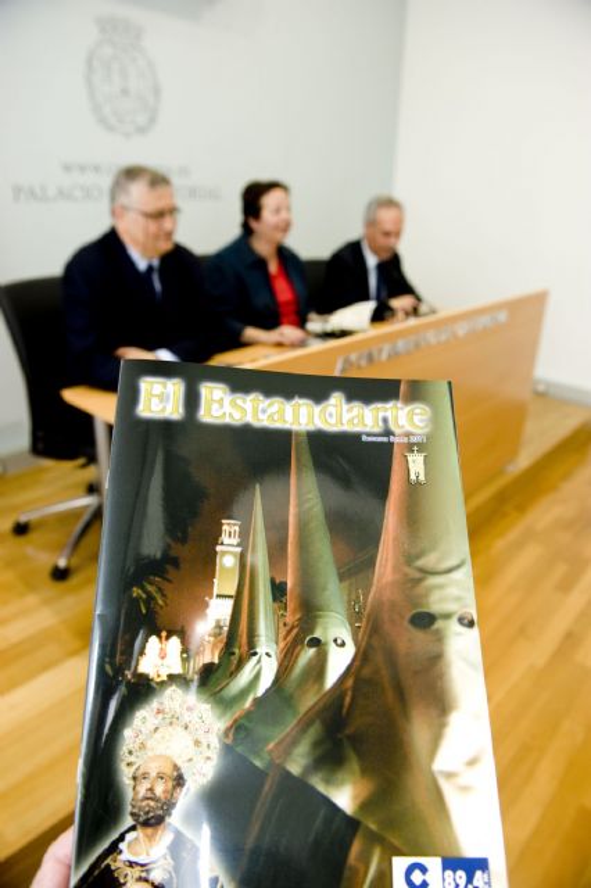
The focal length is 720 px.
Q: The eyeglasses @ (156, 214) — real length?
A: 0.15 meters
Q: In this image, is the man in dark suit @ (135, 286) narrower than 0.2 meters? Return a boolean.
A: false
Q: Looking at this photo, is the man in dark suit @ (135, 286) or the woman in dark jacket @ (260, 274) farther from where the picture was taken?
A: the woman in dark jacket
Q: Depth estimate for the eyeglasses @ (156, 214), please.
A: 2.03 meters
